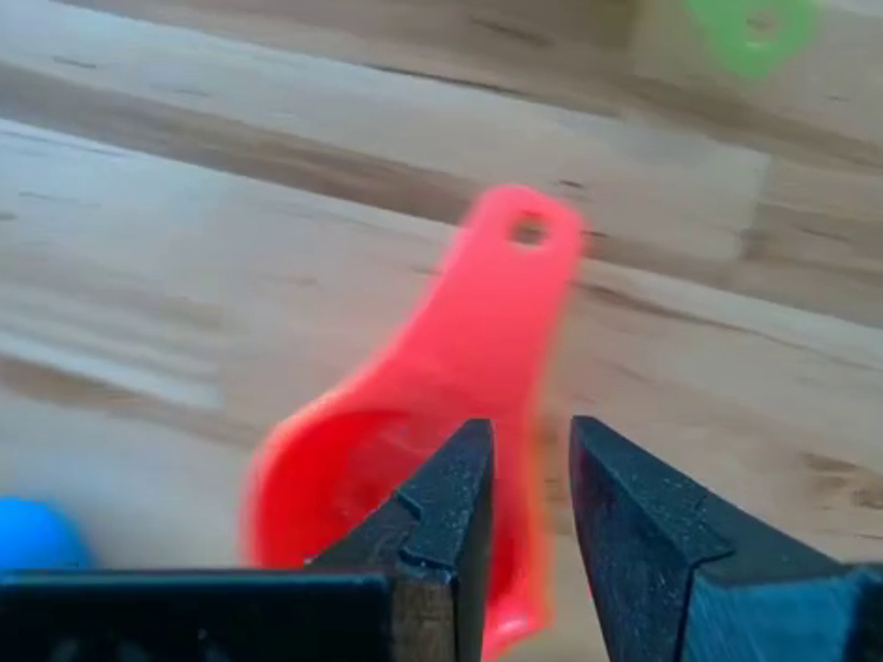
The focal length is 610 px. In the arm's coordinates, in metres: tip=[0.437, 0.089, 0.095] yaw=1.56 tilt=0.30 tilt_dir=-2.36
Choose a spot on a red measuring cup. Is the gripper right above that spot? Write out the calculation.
Red measuring cup: at (457, 371)
Spot straight below the gripper: (574, 350)
Gap right in the image ≈ -0.026 m
Gap up in the image ≈ 0.003 m
Image right, in the arm's axes = (cos(yaw), sin(yaw)) = (cos(1.56), sin(1.56)) = (0.011, 1.000)
Image up, in the arm's axes = (-sin(yaw), cos(yaw)) = (-1.000, 0.011)
Move = gap right × image right + gap up × image up = -0.026 × (0.011, 1.000) + 0.003 × (-1.000, 0.011) = (-0.003, -0.026) m
Target = tip + move = (0.437, 0.089) + (-0.003, -0.026) = (0.434, 0.063) m
Distance to move = √((-0.003)² + (-0.026)²) = 0.026 m
Lined up (within 0.02 m)? 0.026 ≥ 0.02, so no
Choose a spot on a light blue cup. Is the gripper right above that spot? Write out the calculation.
Light blue cup: at (4, 533)
Spot straight below the gripper: (574, 350)
Gap right in the image ≈ -0.197 m
Gap up in the image ≈ -0.068 m
Image right, in the arm's axes = (cos(yaw), sin(yaw)) = (cos(1.56), sin(1.56)) = (0.011, 1.000)
Image up, in the arm's axes = (-sin(yaw), cos(yaw)) = (-1.000, 0.011)
Move = gap right × image right + gap up × image up = -0.197 × (0.011, 1.000) + (-0.068) × (-1.000, 0.011) = (0.066, -0.198) m
Target = tip + move = (0.437, 0.089) + (0.066, -0.198) = (0.503, -0.109) m
Distance to move = √(0.066² + (-0.198)²) = 0.209 m
Lined up (within 0.02 m)? 0.209 ≥ 0.02, so no
